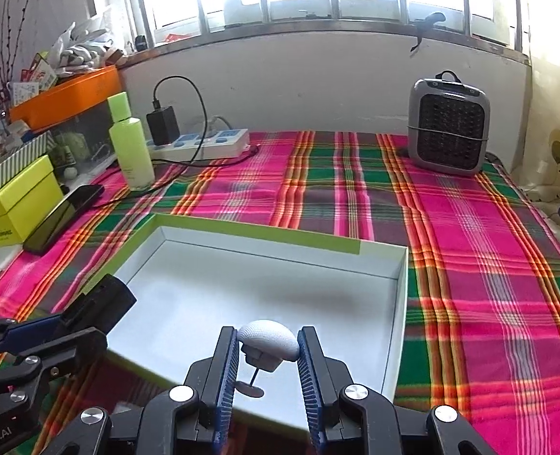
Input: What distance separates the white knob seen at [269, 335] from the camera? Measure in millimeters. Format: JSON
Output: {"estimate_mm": 106}
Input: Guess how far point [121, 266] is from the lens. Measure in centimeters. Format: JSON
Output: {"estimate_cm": 25.0}
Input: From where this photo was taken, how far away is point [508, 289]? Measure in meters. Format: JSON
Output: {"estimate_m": 0.211}
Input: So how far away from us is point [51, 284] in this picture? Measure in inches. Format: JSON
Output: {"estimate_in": 10.6}
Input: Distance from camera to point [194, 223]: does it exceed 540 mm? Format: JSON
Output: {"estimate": false}
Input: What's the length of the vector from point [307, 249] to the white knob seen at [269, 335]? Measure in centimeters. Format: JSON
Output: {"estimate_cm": 14.5}
